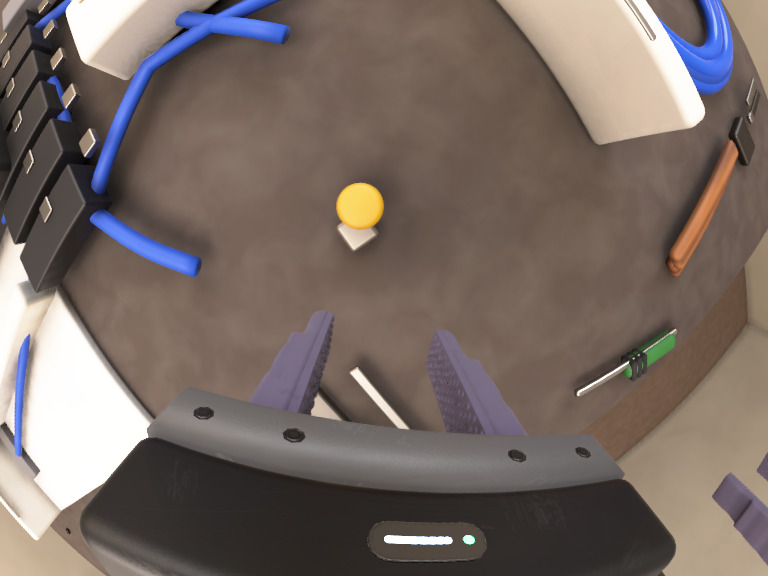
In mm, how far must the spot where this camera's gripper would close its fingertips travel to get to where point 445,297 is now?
100

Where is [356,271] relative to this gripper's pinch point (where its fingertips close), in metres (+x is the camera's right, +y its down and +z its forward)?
(-0.020, -0.043, 0.076)

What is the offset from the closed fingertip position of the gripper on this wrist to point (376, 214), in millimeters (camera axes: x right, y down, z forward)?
(-4, -79, 32)

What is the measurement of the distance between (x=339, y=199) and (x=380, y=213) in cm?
2.9

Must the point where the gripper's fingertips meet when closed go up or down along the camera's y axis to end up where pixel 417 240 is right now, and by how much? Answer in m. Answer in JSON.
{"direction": "up", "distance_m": 0.067}

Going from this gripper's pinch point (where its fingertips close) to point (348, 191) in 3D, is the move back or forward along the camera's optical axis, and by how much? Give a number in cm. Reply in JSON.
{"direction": "forward", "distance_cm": 2.8}

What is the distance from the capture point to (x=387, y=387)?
0.285m

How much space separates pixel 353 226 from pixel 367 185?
0.029m

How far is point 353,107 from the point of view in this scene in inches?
8.98

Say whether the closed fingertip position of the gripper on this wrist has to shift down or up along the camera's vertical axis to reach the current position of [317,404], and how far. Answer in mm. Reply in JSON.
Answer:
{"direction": "down", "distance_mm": 72}

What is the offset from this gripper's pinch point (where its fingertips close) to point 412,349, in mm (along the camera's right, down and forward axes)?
(26, 22, 93)

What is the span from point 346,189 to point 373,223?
0.029m

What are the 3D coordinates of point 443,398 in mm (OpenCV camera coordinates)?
(26, 49, 139)

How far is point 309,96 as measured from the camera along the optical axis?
0.736 feet

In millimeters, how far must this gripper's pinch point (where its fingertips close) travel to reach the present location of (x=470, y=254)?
118

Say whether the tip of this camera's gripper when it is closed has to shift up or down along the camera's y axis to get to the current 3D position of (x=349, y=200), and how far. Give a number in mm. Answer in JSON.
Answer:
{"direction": "up", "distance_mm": 88}

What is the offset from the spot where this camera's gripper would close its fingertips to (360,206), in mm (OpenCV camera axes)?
(-14, -84, 31)

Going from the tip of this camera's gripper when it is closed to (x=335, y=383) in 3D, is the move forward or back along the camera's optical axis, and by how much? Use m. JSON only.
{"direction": "forward", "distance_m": 0.099}

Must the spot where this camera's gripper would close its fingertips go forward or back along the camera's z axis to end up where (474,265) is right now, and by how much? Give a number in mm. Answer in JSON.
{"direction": "forward", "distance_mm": 77}

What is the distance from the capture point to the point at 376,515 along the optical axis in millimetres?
45
